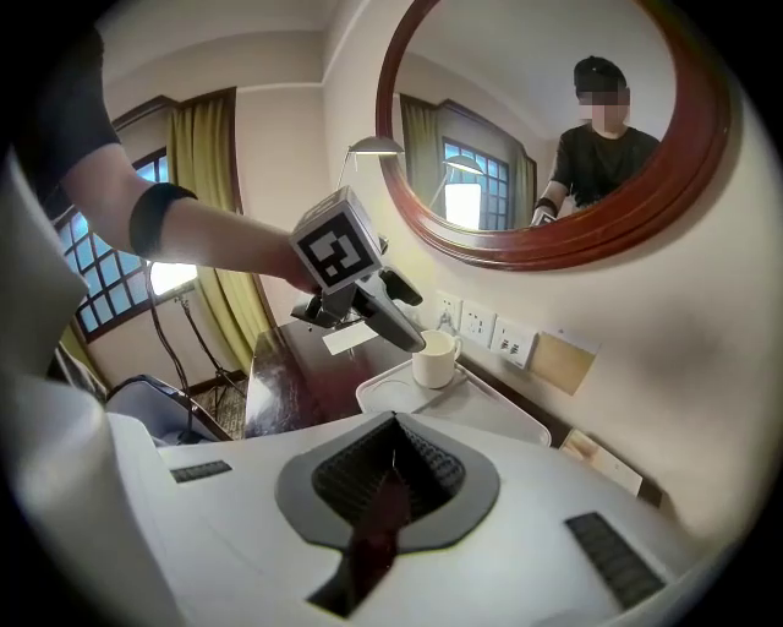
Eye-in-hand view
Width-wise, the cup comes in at three inches.
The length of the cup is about five inches.
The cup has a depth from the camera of thirteen inches.
